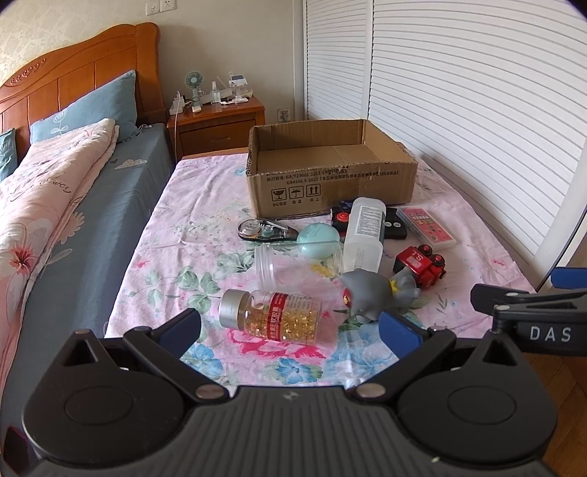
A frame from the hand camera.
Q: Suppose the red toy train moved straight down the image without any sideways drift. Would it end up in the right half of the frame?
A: yes
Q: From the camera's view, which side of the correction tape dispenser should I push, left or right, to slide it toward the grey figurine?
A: left
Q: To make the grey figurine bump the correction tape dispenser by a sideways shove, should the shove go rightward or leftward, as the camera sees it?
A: leftward
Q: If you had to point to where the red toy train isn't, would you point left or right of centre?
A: left
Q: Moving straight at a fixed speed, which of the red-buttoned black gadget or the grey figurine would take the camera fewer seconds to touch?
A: the grey figurine
